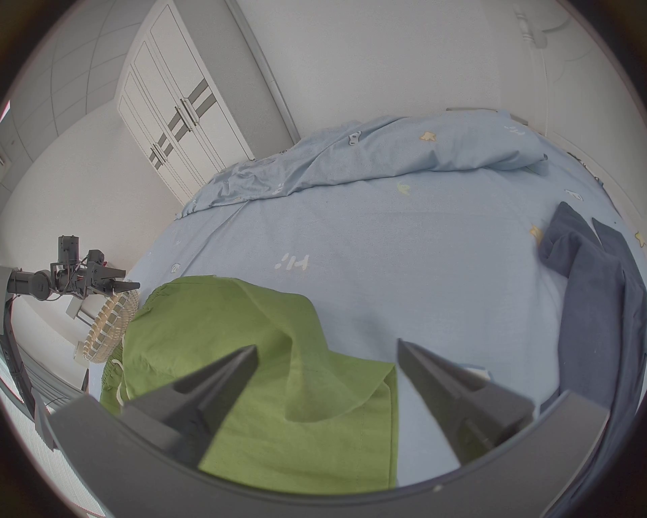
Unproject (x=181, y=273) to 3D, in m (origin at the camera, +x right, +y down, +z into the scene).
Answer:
(-0.349, 0.035, 0.359)

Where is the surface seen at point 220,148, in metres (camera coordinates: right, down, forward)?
(-0.735, -0.795, 1.019)

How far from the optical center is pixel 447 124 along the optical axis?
0.892 ft

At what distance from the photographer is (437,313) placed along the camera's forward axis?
0.444 ft

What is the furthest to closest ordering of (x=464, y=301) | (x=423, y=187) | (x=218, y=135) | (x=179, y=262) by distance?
(x=218, y=135) > (x=179, y=262) > (x=423, y=187) > (x=464, y=301)

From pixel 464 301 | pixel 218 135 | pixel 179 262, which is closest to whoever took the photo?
pixel 464 301

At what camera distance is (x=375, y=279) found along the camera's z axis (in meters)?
0.182

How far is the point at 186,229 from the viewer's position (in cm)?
62.5

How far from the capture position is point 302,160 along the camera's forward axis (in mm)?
425

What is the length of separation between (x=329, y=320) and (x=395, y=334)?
0.211 feet

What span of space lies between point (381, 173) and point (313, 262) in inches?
9.46

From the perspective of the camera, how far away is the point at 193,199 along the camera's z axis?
2.534 ft

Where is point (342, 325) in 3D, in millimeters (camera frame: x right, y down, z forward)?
(19, 63, 161)

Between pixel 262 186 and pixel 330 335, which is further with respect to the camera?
pixel 262 186

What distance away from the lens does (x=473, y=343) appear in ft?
0.349

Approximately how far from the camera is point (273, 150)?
1148 mm

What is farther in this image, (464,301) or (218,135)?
(218,135)

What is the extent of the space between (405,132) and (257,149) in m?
1.052

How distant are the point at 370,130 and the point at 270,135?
1055mm

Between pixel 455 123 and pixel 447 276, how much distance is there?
377 mm

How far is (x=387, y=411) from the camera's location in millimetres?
98

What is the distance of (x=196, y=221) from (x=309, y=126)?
115.4 cm

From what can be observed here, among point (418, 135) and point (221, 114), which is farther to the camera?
point (221, 114)
